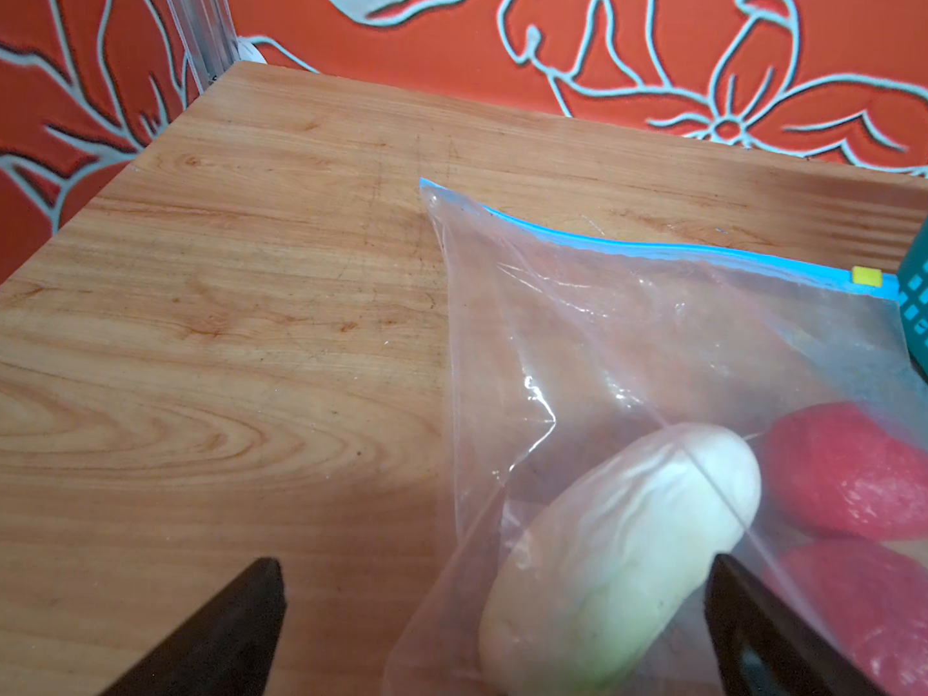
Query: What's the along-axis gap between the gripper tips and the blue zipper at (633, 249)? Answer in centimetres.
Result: approximately 23.5 centimetres
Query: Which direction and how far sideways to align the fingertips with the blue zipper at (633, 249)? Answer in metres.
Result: right 0.104 metres
